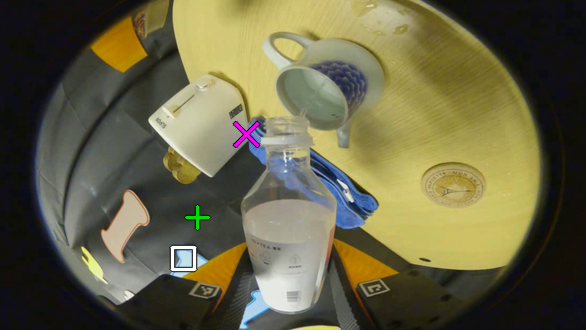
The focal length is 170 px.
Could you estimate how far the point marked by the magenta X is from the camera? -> 0.406 meters.
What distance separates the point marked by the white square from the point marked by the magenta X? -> 0.429 meters.
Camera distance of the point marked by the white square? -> 0.327 meters.
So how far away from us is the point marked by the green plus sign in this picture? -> 0.377 meters.
